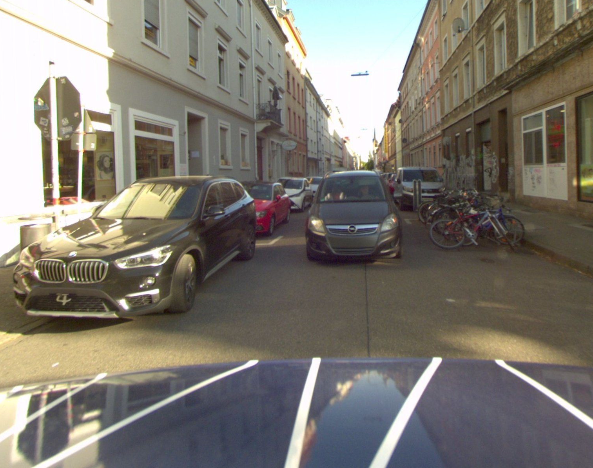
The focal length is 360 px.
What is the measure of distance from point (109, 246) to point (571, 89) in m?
11.2

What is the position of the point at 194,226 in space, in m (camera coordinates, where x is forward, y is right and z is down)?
(4.88, -1.35, -0.12)

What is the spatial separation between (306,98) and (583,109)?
30.1 meters

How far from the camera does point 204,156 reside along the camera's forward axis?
14.0 metres

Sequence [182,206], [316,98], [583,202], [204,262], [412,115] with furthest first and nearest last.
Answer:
[316,98] → [412,115] → [583,202] → [182,206] → [204,262]

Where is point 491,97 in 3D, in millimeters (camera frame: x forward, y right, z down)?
(14826, 8745, -6071)

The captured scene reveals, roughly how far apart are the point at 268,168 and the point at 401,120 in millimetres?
35787

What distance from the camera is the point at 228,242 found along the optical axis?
5.78 m

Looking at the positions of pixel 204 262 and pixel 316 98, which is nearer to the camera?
pixel 204 262

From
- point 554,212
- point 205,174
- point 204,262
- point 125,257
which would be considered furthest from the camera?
point 205,174

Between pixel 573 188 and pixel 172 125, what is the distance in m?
12.0

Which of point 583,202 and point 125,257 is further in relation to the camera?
point 583,202

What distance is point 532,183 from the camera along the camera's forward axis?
11.5 metres

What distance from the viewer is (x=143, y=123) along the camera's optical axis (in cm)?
1002

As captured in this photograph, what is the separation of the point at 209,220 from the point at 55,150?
2.34m

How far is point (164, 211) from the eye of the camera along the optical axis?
6.12 metres

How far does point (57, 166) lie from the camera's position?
36.0 feet

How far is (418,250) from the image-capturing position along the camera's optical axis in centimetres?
789

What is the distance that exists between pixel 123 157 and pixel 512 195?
44.7ft

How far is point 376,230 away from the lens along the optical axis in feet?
19.3

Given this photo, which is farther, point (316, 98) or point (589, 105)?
point (316, 98)

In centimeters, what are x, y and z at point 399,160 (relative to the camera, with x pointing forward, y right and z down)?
(6113, 1822, -1298)

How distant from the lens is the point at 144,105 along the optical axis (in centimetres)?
995
